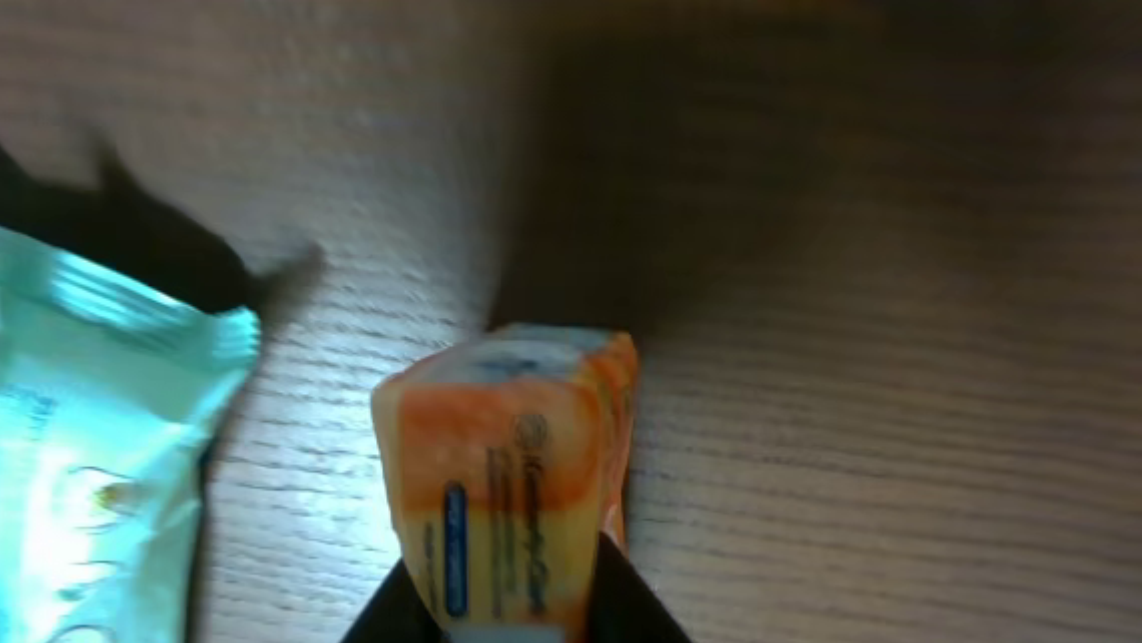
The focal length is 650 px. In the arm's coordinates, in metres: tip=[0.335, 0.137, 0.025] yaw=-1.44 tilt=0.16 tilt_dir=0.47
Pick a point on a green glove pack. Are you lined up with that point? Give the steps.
Green glove pack: pixel (49, 377)
Spot straight below the gripper: (493, 594)
Offset right in the picture ≈ -0.068 m
Offset up in the picture ≈ 0.029 m
Picture right, in the arm's axes = (cos(yaw), sin(yaw)) = (cos(-1.44), sin(-1.44)) = (0.130, -0.991)
Picture up, in the arm's axes = (-sin(yaw), cos(yaw)) = (0.991, 0.130)
Move = offset right × picture right + offset up × picture up = -0.068 × (0.130, -0.991) + 0.029 × (0.991, 0.130) = (0.020, 0.071) m
Goal = tip + move = (0.335, 0.137) + (0.020, 0.071) = (0.355, 0.208) m
Length of the move = √(0.020² + 0.071²) = 0.074 m
Lined up (within 0.02 m)? 0.074 ≥ 0.02, so no
